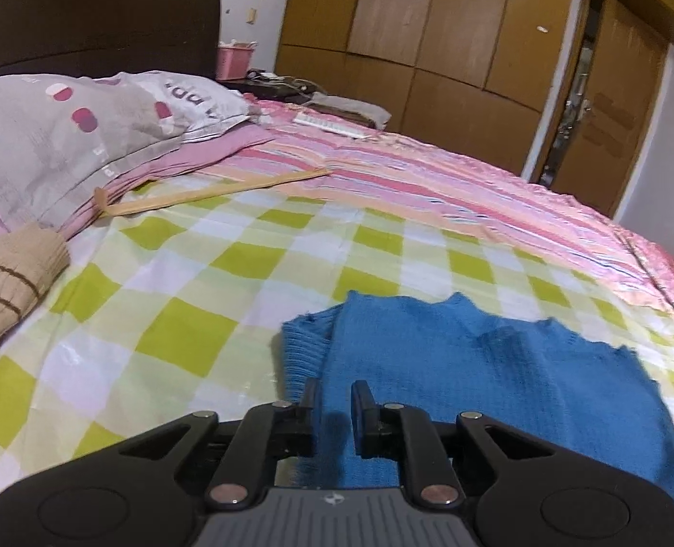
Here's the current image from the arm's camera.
the green checked cover located at (186, 317) camera range - 0.24 metres.
the spot at pixel (418, 476) vs the blue sweater located at (475, 379) farther - The blue sweater located at (475, 379).
distance camera to the grey spotted pillow located at (70, 139) - 0.30 metres.
the spot at pixel (545, 466) camera depth - 0.06 metres.
